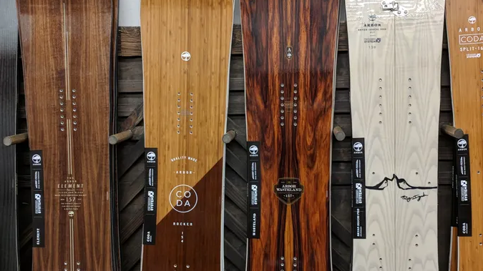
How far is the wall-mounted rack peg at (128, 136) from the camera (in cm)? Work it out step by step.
Edges: (108, 141), (144, 130)
Physical size ≈ 14.4 cm
Apparent size = √((144 - 108)² + (141 - 130)²) = 38 px
Focal length ≈ 440 px
Depth = focal length · physical size / apparent size = 440 · 14.4 / 38 = 166.7 cm
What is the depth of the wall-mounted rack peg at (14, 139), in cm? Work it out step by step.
Edges: (2, 142), (28, 136)
Physical size ≈ 9.9 cm
Apparent size = √((28 - 2)² + (142 - 136)²) = 27 px
Depth = focal length · physical size / apparent size = 440 · 9.9 / 27 = 161.3 cm
